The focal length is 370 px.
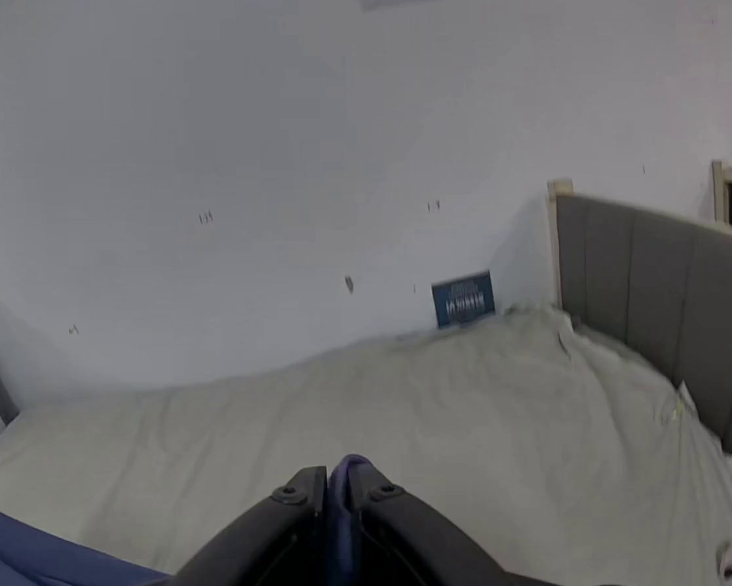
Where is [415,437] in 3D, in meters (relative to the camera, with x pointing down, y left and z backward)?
(0.258, -0.092, -0.634)

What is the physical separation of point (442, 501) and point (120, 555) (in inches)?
21.92

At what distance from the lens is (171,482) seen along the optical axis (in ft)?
2.056

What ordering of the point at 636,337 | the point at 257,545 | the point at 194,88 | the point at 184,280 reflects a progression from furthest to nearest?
the point at 184,280 > the point at 194,88 > the point at 636,337 > the point at 257,545

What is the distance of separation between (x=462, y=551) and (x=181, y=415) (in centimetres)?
101.3

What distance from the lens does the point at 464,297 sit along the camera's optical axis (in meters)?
1.072

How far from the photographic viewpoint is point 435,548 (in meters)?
0.062

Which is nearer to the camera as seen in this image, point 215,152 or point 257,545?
point 257,545

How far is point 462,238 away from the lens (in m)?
1.024

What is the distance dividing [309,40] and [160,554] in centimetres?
118.0

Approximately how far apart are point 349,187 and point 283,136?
0.224 meters

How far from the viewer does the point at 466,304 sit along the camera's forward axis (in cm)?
107.9

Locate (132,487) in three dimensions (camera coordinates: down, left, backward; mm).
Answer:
(412, 492, -616)

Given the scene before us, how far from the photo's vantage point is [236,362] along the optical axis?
1.099m

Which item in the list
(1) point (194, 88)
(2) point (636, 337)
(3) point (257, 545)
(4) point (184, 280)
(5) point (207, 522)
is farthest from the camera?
(4) point (184, 280)

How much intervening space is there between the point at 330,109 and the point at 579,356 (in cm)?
83.4

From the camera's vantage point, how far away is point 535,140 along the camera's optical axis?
0.945m

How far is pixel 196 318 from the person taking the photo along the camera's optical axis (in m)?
1.050

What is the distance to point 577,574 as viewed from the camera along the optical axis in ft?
1.024

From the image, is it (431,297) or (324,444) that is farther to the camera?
(431,297)

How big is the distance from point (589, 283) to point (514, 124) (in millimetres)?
480

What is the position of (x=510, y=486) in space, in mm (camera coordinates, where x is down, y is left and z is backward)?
(279, -215, -473)

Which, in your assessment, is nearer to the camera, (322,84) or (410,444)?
(410,444)
